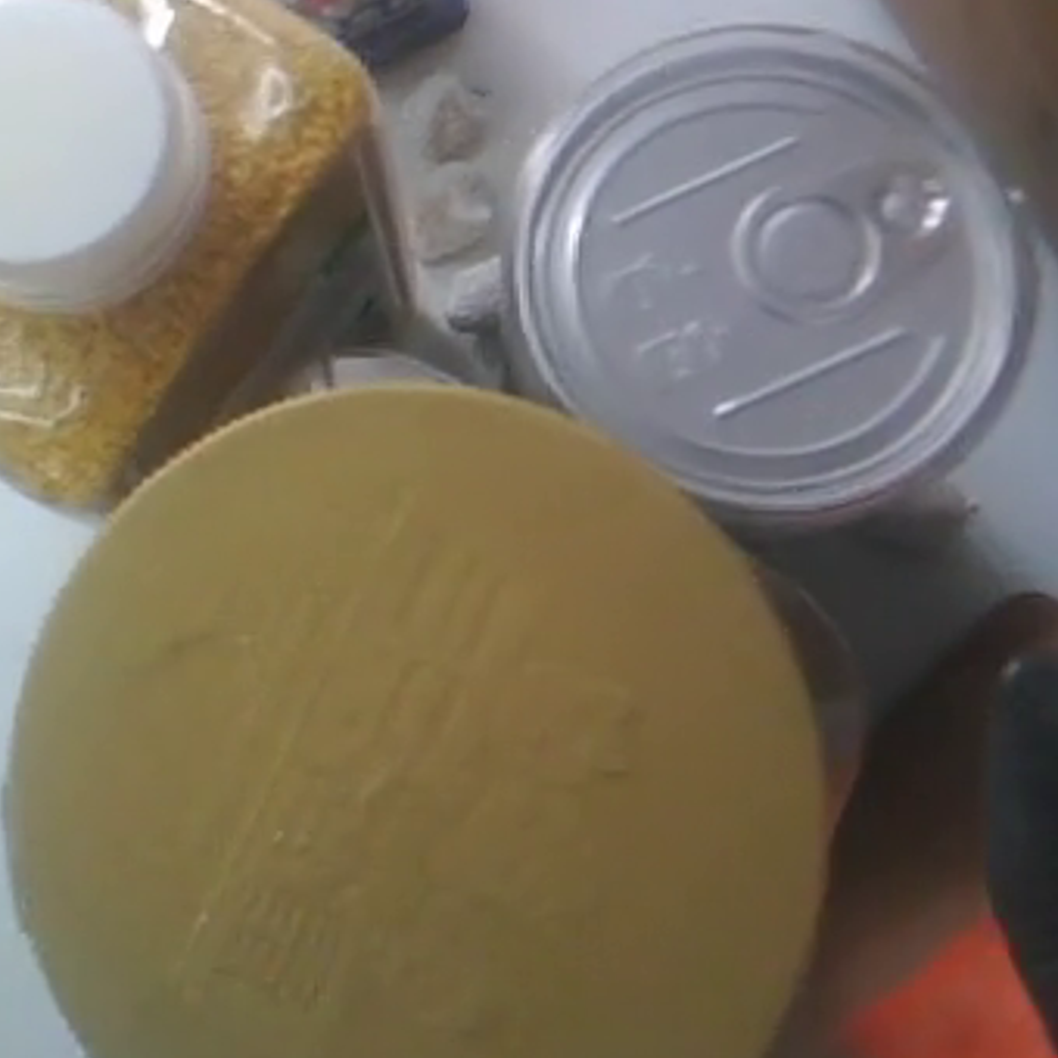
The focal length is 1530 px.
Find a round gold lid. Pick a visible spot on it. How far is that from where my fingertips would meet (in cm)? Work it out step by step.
Where the fingertips would meet: pixel (352, 847), depth ≈ 12.0 cm
Round gold lid: pixel (415, 791), depth ≈ 17.0 cm
Forward = object depth − fingertip depth = 17.0 − 12.0 = 5.0 cm
Right of the fingertips ≈ 0.8 cm
Down from the fingertips ≈ 0.8 cm
Straight-line distance = √(forward² + right² + down²) = √(5.0² + 0.8² + 0.8²) = 5.1 cm
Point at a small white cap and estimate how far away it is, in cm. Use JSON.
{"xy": [48, 147], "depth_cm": 19.1}
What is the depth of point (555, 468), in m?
0.17
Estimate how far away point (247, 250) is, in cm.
21.2
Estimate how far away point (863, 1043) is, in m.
0.22
